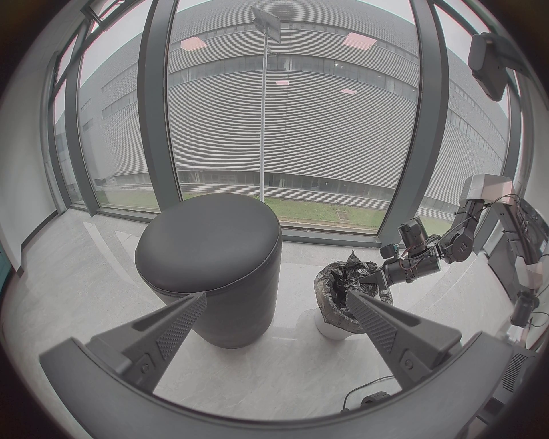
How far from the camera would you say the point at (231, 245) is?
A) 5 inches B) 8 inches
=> B) 8 inches
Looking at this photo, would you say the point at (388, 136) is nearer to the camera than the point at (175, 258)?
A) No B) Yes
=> A) No
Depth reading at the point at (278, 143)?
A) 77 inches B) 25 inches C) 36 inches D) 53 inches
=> B) 25 inches
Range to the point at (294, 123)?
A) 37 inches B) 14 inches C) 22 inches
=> C) 22 inches
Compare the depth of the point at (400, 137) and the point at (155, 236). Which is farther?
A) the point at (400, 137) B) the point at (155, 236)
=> A) the point at (400, 137)
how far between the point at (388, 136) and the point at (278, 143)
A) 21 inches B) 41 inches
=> A) 21 inches
